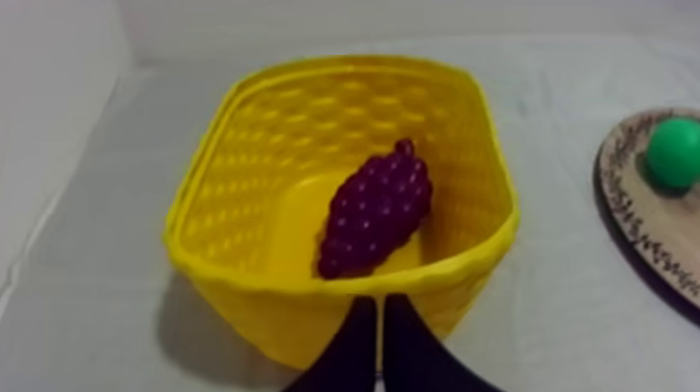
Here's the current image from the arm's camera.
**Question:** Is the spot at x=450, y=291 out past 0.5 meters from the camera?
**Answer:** no

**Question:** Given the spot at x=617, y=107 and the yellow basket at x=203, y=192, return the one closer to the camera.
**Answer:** The yellow basket at x=203, y=192 is closer.

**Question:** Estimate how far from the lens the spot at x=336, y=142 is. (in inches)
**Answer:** 17.0 inches or so.

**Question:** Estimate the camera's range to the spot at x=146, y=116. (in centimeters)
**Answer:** It's about 57.8 centimeters away.

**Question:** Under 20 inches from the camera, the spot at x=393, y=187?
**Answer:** yes

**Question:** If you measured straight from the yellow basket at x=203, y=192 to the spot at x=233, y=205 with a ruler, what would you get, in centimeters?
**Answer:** That's roughly 4.8 centimeters.

